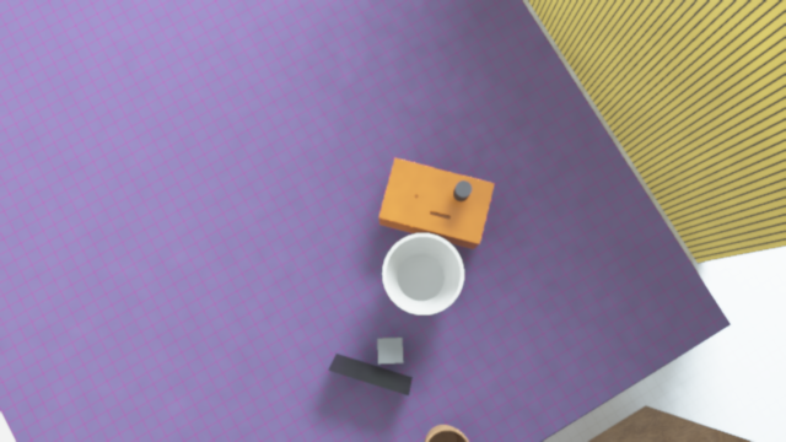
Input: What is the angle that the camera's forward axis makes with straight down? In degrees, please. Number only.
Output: 8
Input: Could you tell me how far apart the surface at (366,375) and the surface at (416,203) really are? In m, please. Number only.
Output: 0.21
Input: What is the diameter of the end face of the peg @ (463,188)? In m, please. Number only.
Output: 0.02
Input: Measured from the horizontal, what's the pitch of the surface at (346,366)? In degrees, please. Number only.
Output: 70
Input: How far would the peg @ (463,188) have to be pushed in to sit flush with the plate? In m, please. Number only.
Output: 0.03
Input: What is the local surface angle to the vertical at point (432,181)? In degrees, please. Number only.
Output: 90
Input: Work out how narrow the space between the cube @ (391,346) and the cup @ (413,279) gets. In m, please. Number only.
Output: 0.04
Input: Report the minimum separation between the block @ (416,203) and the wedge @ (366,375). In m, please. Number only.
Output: 0.17
